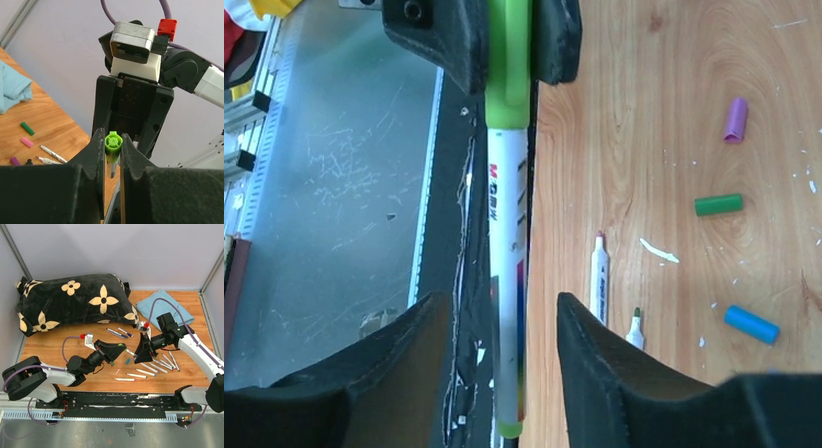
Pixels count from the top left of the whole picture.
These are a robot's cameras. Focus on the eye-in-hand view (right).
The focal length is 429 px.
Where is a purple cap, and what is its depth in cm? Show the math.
Pixel: (734, 119)
Edge pixels: (733, 141), (739, 98)
Size in pixels = √((739 - 733)² + (141 - 98)²) = 43 px
Real size ≈ 3.2 cm
Distance from the camera = focal length × real size / size in pixels = 429 × 3.2 / 43 = 31.9 cm
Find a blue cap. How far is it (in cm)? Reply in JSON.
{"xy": [750, 323], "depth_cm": 26.7}
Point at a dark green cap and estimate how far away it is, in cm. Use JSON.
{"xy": [718, 205], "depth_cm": 29.8}
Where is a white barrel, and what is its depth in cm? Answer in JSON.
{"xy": [505, 241], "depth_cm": 11.4}
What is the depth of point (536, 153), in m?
0.402
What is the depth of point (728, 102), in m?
0.323
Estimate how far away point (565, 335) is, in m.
0.121
